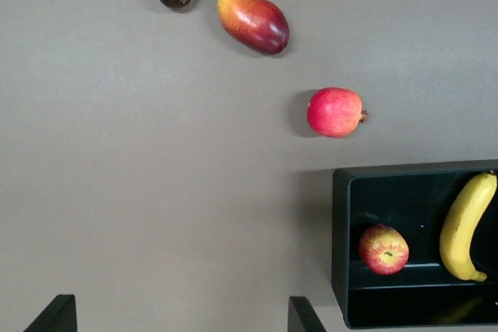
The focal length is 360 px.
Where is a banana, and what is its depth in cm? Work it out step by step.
Pixel: (471, 203)
Endpoints: (460, 279), (472, 177)
Size in pixels = √((472 - 460)² + (279 - 177)²) = 103 px
Real size ≈ 17.0 cm
Depth = focal length · real size / size in pixels = 360 · 17.0 / 103 = 59.4 cm
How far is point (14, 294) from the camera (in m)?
0.678
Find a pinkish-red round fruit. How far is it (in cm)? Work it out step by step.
Pixel: (334, 109)
Endpoints: (337, 87), (337, 137)
Size in pixels = 137 - 87 = 50 px
Real size ≈ 7.1 cm
Depth = focal length · real size / size in pixels = 360 · 7.1 / 50 = 51.1 cm
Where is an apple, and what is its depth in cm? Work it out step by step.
Pixel: (384, 251)
Endpoints: (367, 265), (399, 233)
Size in pixels = √((399 - 367)² + (265 - 233)²) = 45 px
Real size ≈ 6.9 cm
Depth = focal length · real size / size in pixels = 360 · 6.9 / 45 = 55.2 cm
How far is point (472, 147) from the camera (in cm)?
58.1
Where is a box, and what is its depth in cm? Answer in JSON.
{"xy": [409, 198], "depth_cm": 60.4}
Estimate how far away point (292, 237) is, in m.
0.628
